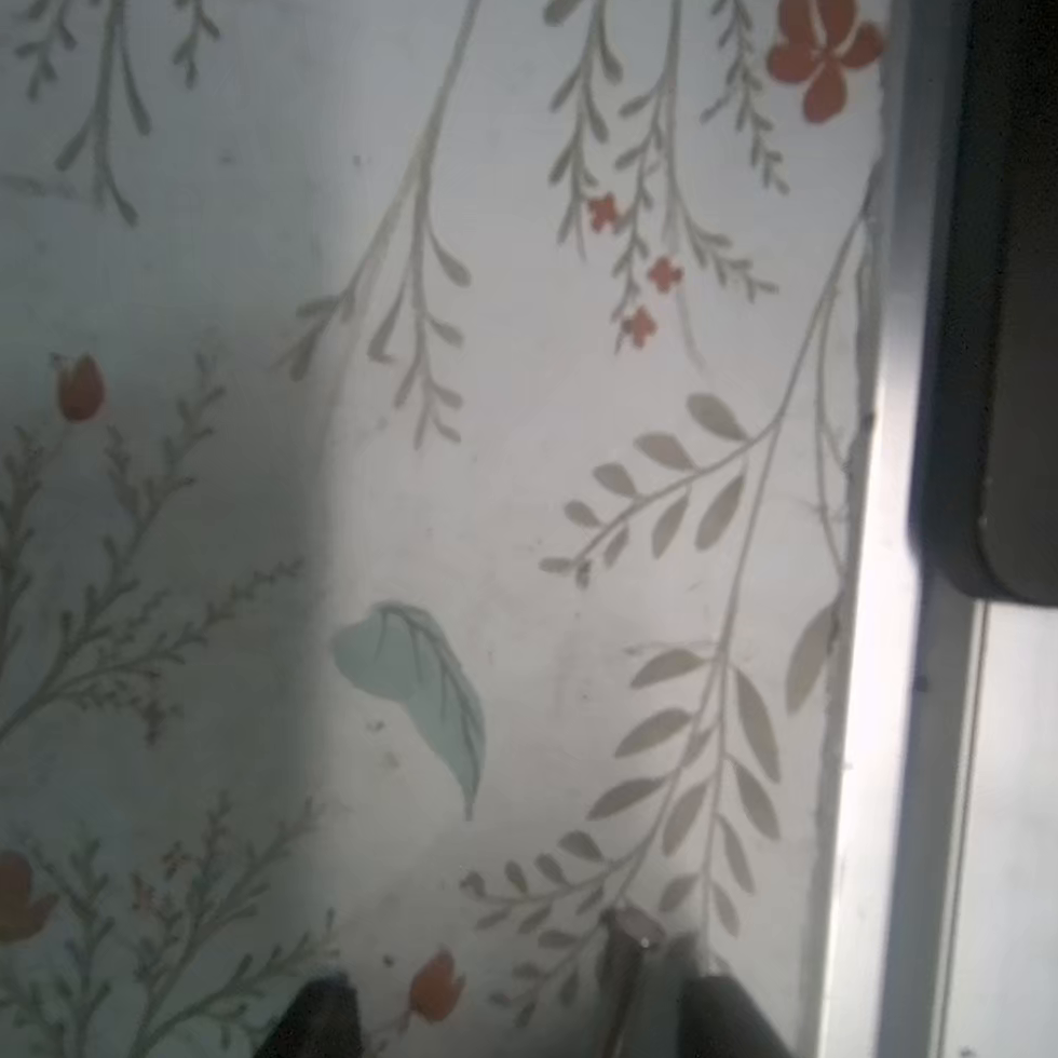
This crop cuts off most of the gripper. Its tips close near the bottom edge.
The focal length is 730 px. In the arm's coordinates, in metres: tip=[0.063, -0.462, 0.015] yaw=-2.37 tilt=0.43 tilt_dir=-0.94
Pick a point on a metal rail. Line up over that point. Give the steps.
Metal rail: at (921, 854)
Going straight down, the gripper lands at: (510, 1003)
Error right in the image ≈ 0.057 m
Error up in the image ≈ 0.017 m
Image right, in the arm's axes = (cos(yaw), sin(yaw)) = (cos(-2.37), sin(-2.37)) = (-0.717, -0.697)
Image up, in the arm's axes = (-sin(yaw), cos(yaw)) = (0.697, -0.717)
Move = error right · image right + error up · image up = 0.057 · (-0.717, -0.697) + 0.017 · (0.697, -0.717) = (-0.029, -0.052) m
New position = tip + move = (0.063, -0.462) + (-0.029, -0.052) = (0.034, -0.514) m
Distance to move = √((-0.029)² + (-0.052)²) = 0.060 m
Lined up before the move (within 0.02 m)? 0.060 ≥ 0.02, so no
